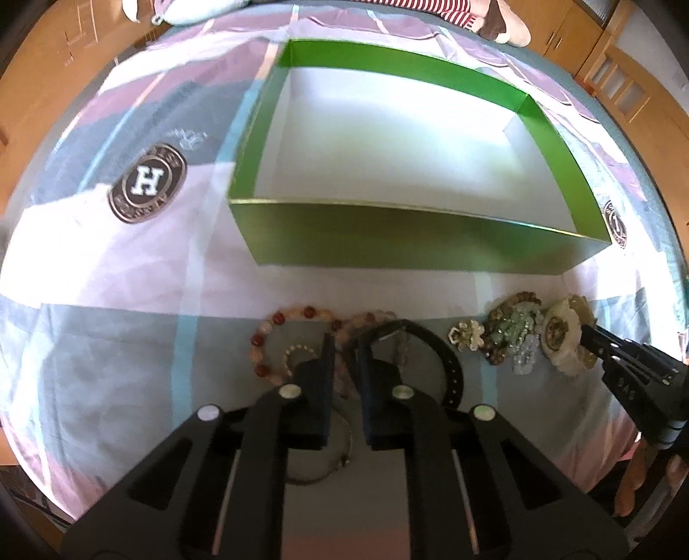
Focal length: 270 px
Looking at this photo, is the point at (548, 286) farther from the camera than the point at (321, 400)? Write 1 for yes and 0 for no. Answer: 1
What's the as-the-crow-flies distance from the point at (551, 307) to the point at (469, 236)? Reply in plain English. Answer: Roughly 12.5 cm in a straight line.
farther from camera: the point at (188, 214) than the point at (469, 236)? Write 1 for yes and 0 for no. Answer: 1
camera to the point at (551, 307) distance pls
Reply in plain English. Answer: Around 17.4 cm.
